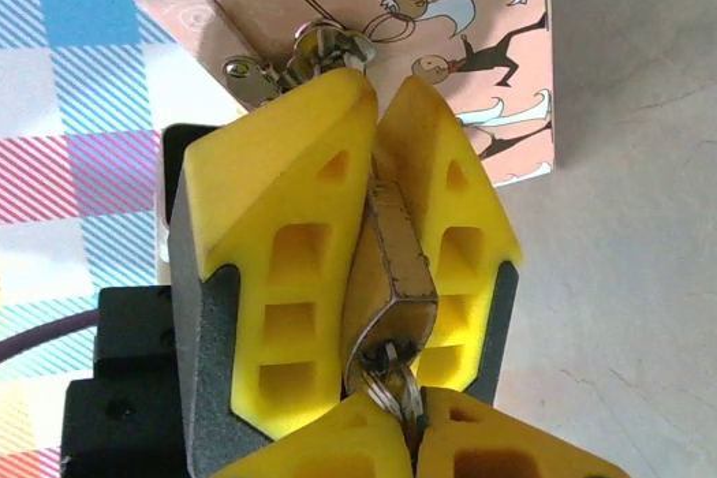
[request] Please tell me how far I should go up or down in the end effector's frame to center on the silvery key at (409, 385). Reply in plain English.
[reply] Moving 12 millimetres up aligns it.
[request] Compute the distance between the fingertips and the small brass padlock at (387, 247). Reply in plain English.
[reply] My estimate: 31 millimetres.
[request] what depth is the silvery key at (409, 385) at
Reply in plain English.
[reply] Maybe 84 millimetres.
